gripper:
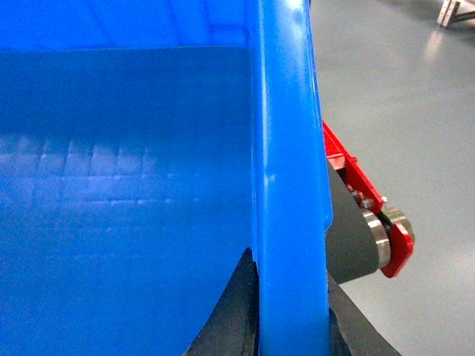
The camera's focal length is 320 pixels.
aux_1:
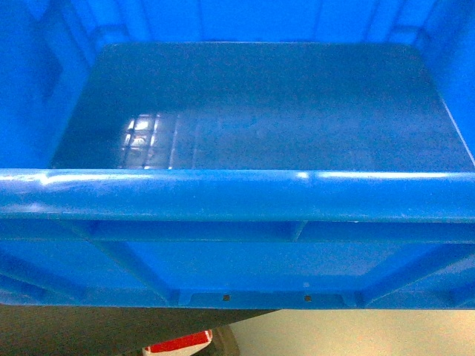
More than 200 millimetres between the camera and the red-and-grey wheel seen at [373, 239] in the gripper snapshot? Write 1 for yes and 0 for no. 1
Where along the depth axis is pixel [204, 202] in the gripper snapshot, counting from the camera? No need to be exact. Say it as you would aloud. two hundred forty millimetres
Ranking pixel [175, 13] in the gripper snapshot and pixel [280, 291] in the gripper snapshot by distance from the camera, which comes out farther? pixel [175, 13] in the gripper snapshot
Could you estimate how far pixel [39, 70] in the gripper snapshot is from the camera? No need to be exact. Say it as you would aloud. two hundred eighty-three millimetres
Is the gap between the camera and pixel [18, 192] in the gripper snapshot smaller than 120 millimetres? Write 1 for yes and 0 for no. 0
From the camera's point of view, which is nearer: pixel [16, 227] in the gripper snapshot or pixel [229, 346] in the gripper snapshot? pixel [229, 346] in the gripper snapshot
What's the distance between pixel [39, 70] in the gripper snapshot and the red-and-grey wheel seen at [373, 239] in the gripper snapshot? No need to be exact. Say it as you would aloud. four hundred twelve millimetres
